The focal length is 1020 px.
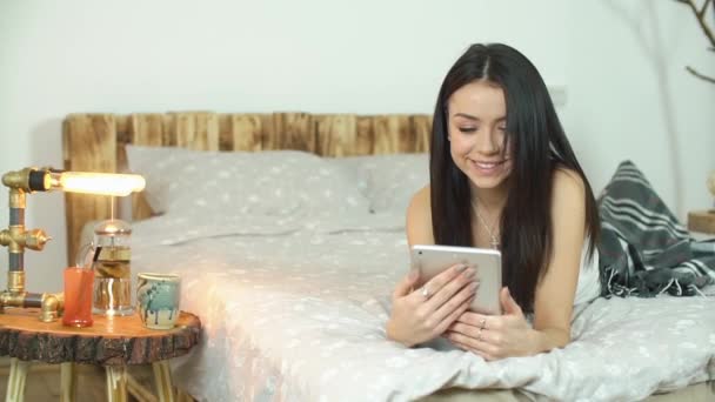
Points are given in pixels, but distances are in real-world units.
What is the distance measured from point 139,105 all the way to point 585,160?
1.88 meters

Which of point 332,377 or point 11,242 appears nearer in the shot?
point 332,377

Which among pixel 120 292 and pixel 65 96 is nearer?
pixel 120 292

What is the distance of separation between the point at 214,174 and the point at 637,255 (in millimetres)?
1393

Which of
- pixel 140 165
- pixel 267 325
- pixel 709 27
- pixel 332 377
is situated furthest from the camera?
pixel 709 27

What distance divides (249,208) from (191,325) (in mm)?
1044

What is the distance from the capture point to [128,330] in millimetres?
2094

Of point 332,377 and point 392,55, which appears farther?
point 392,55

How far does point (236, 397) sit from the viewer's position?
1.99 metres

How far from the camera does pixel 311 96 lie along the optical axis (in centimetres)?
371

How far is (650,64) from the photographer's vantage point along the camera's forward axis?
14.0ft

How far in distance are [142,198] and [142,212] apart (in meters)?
0.05

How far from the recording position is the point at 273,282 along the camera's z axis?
2.29 m

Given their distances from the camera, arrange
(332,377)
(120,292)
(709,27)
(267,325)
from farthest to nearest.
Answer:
(709,27)
(120,292)
(267,325)
(332,377)

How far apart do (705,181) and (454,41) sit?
4.12ft

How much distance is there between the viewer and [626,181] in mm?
2842

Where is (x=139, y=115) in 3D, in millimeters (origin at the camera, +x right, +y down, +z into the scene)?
(-724, -283, 3389)

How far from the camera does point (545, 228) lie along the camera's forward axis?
1850 millimetres

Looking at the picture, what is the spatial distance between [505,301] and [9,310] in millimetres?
1202

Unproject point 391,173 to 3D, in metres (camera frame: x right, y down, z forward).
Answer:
(0.12, -0.10, 3.51)

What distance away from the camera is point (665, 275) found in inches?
90.5

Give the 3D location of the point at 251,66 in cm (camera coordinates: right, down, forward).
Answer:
(-38, -48, 360)

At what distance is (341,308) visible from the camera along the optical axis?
6.55ft
